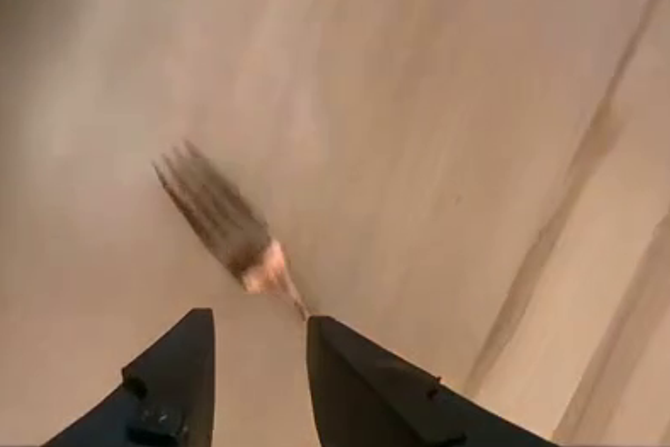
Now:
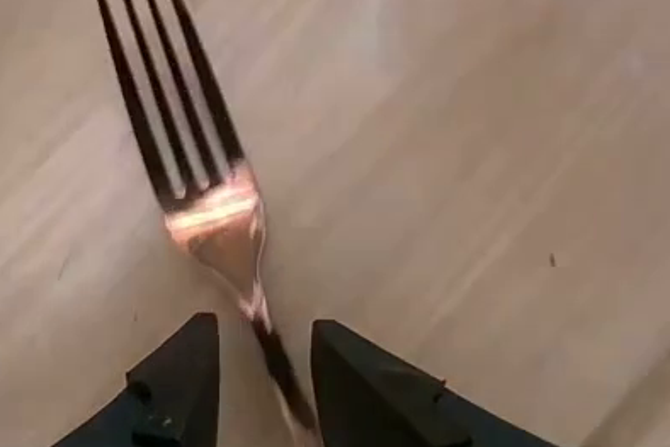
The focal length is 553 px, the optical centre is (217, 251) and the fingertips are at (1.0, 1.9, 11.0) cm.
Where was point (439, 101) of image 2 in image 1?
[359, 148]
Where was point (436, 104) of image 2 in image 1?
[358, 151]
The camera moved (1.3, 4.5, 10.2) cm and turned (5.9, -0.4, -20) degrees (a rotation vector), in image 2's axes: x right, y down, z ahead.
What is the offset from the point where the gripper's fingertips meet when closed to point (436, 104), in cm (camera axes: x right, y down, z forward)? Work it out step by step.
Match in image 1: (358, 151)
Lens distortion: small
Without the rotation = (358, 151) rotated by (-5.9, 0.4, 20) degrees = (377, 262)
Parallax in y = 262 − 104 = 158 px
Pixels from centre = 262 − 251 = 11 px
Depth = (focal length × move down − pixels from centre × move ahead) / parallax = (553 × 4.5 − 11 × 10.2) / 158 = (2488.5 − 112.2) / 158 = 2376.3 / 158 = 15.0 cm
Right of the camera = (x − centre x) × depth / focal length = (436 − 217) × 15.0 / 553 = 5.9 cm
Down from the camera = (y − centre y) × depth / focal length = (104 − 251) × 15.0 / 553 = -4.0 cm
From the fingertips = (right, down, depth) − fingertips = (5.9, -4.0, 15.0) − (1.0, 1.9, 11.0) = (4.9, -5.9, 4.0) cm
If I closed now, would that point be between the fingertips? no
